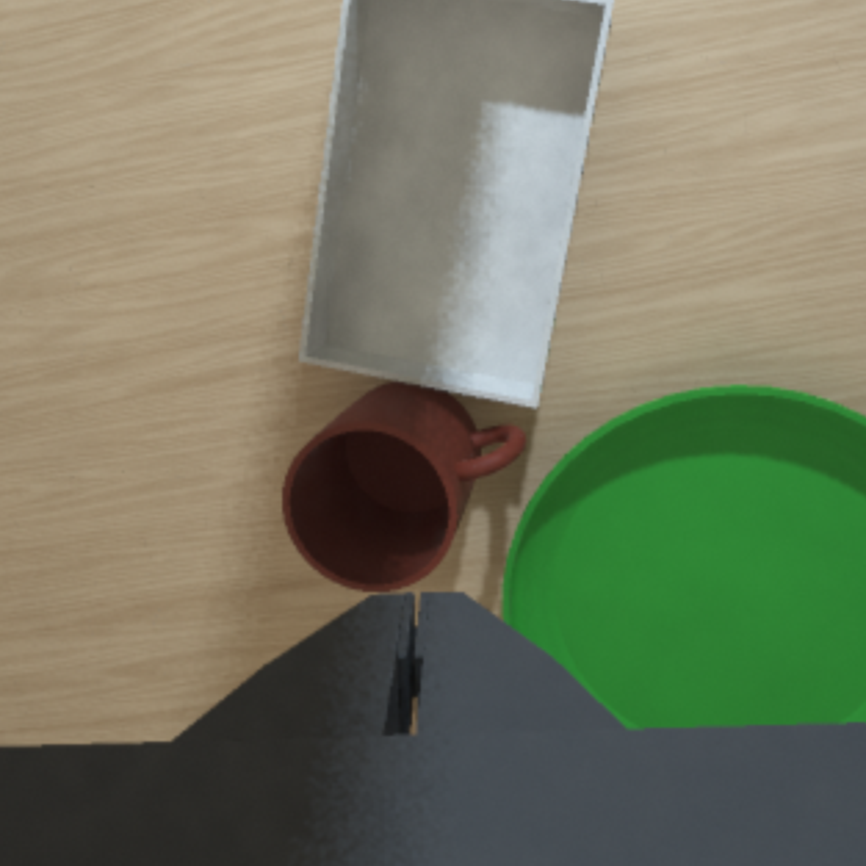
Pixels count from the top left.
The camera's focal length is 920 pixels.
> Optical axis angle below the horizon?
around 71 deg
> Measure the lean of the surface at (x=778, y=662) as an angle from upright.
around 90 deg
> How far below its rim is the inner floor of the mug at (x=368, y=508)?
around 9.7 cm
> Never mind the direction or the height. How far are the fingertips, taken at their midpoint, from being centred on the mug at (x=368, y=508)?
around 11.8 cm
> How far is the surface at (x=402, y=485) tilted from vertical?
around 90 deg
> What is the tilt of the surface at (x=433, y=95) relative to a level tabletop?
around 0 deg
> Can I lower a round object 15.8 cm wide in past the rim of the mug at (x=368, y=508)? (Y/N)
N
